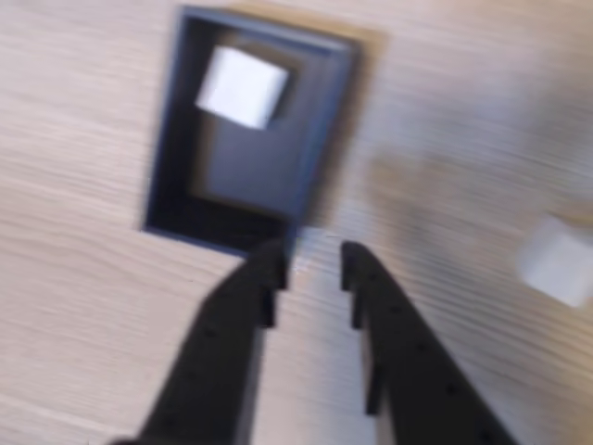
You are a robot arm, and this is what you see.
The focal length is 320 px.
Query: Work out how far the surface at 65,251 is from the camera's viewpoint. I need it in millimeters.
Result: About 171 mm.
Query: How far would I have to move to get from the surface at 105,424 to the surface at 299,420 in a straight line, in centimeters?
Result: About 12.2 cm.
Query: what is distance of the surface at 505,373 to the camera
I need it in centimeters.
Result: About 16.5 cm.
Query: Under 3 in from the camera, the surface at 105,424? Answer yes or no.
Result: No.
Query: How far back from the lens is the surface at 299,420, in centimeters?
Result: About 18.8 cm.
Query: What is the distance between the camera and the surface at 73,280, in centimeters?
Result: About 17.5 cm.
